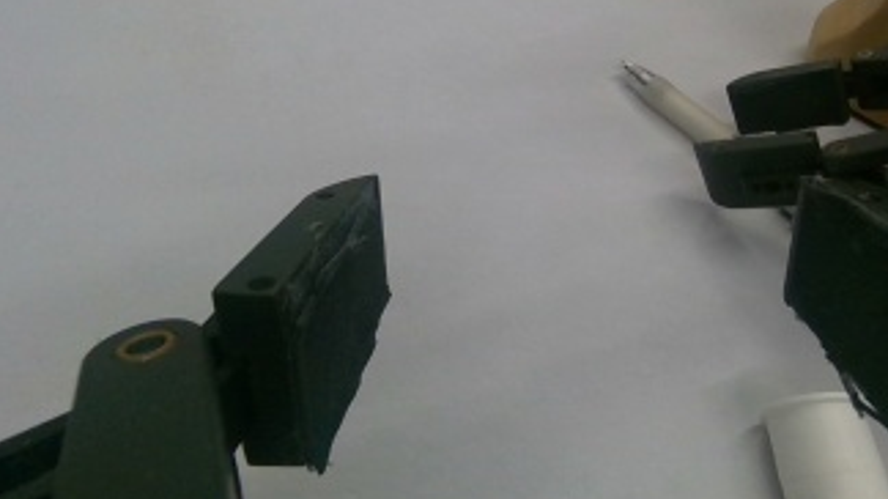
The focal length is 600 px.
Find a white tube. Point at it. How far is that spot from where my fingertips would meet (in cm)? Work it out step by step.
Where the fingertips would meet: pixel (579, 216), depth: about 11.2 cm
White tube: pixel (834, 483), depth: about 13.7 cm
Forward = object depth - fingertip depth = 13.7 - 11.2 = 2.5 cm
Right of the fingertips: about 6.1 cm
Down from the fingertips: about 6.2 cm
Distance = sqrt(forward^2 + right^2 + down^2) = sqrt(2.5^2 + 6.1^2 + 6.2^2) = 9.0 cm
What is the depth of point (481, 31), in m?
0.247
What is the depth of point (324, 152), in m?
0.190
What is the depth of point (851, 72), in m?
0.212
